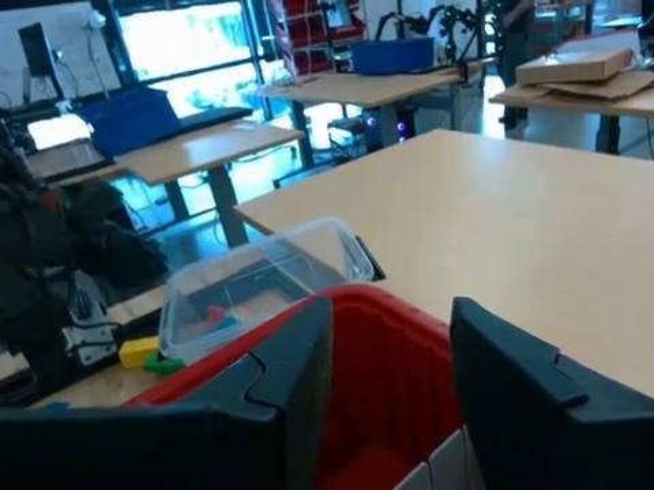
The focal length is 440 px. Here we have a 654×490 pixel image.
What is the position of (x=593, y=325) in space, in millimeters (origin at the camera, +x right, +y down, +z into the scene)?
(333, 101, 529)

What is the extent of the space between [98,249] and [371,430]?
37.2 centimetres

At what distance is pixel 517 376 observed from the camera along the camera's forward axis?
67mm

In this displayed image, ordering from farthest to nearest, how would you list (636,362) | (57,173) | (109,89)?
1. (109,89)
2. (57,173)
3. (636,362)

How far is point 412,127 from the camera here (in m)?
3.24

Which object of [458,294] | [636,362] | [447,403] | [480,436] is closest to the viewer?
[480,436]

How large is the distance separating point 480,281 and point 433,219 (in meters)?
0.23

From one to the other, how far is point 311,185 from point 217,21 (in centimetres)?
390.6

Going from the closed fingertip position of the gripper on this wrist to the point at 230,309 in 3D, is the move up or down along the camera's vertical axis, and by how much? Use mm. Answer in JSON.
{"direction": "down", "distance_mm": 73}

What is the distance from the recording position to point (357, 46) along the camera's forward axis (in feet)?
10.29

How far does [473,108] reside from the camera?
316.5 cm

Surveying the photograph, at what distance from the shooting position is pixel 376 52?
307.3 centimetres

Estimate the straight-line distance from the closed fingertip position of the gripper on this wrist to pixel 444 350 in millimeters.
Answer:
256

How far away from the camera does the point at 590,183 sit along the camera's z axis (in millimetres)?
869

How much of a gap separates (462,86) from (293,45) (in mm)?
1954

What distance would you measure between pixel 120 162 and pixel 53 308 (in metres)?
1.67

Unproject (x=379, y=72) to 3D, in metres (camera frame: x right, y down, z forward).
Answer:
(0.381, -1.237, 3.137)

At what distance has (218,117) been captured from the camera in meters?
2.54

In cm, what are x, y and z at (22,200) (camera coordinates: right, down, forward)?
(-31.1, -4.5, 47.2)

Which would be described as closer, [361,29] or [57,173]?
[57,173]

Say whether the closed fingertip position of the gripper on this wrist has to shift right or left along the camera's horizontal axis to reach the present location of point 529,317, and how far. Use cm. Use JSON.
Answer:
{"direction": "right", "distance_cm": 25.0}

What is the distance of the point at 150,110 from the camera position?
2.32 meters

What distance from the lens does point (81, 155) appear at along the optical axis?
7.504ft

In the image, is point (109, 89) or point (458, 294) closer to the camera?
point (458, 294)

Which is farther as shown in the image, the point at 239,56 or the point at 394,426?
the point at 239,56

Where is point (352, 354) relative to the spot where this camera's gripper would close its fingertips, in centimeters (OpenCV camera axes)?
(0.5, 8.0, 28.6)

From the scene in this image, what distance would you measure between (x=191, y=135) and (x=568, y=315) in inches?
88.49
